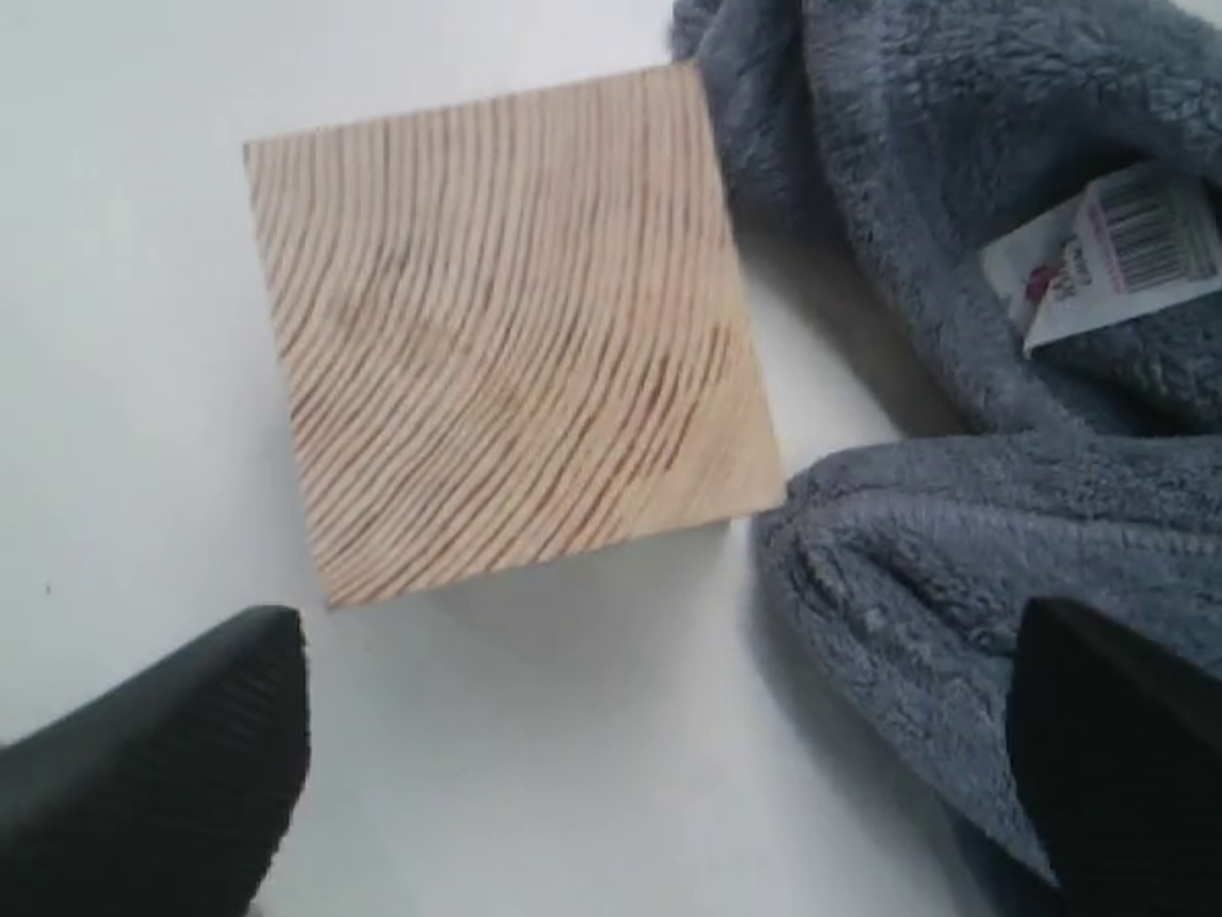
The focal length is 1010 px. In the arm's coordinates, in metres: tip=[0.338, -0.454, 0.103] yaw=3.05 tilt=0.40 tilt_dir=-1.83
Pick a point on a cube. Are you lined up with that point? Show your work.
Cube: pixel (511, 329)
Going straight down, the gripper lands at: (623, 595)
Error right in the picture ~ -0.022 m
Error up in the picture ~ 0.053 m
Picture right, in the arm's axes = (cos(yaw), sin(yaw)) = (cos(3.05), sin(3.05)) = (-0.996, 0.091)
Picture up, in the arm's axes = (-sin(yaw), cos(yaw)) = (-0.091, -0.996)
Move = error right * picture right + error up * picture up = -0.022 * (-0.996, 0.091) + 0.053 * (-0.091, -0.996) = (0.017, -0.055) m
New position = tip + move = (0.338, -0.454) + (0.017, -0.055) = (0.355, -0.509) m
Length of the move = sqrt(0.017**2 + (-0.055)**2) = 0.058 m
Lined up (within 0.02 m)? 0.058 >= 0.02, so no
